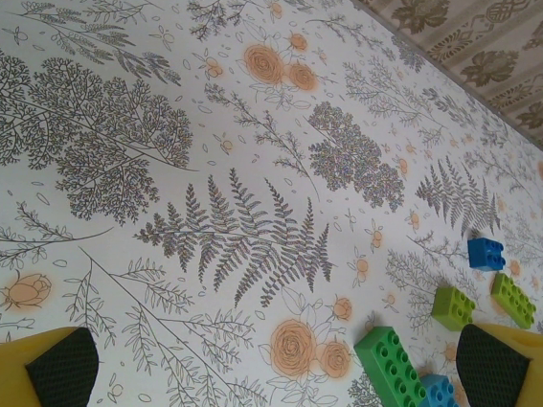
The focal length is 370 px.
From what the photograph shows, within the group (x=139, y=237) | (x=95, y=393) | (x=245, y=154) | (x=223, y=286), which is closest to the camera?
(x=95, y=393)

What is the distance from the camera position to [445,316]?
1.141ft

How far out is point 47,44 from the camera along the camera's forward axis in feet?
0.783

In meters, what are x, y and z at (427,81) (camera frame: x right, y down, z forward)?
(0.196, -0.153, 0.468)

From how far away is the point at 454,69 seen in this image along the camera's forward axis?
538mm

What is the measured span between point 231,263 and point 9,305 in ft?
0.432

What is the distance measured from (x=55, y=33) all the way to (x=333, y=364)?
0.307m

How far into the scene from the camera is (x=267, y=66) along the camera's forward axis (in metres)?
0.334

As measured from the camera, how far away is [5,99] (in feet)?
0.714

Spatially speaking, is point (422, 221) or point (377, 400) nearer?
point (377, 400)

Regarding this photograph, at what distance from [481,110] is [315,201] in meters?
0.351

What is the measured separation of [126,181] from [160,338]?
102 mm

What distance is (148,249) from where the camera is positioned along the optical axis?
0.238m

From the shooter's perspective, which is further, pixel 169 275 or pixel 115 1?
pixel 115 1

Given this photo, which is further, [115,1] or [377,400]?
[377,400]

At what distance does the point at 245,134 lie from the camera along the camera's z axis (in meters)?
0.301

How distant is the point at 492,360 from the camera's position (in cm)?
8.0

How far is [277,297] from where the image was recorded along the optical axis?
27.7cm

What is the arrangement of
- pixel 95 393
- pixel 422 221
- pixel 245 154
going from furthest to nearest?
pixel 422 221 > pixel 245 154 > pixel 95 393

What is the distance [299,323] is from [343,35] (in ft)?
0.995

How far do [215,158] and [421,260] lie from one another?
0.231m

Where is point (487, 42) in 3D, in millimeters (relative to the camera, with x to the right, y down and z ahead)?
(284, -211, 489)

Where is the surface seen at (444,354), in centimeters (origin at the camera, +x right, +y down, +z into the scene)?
(16.6, 14.5, 35.4)
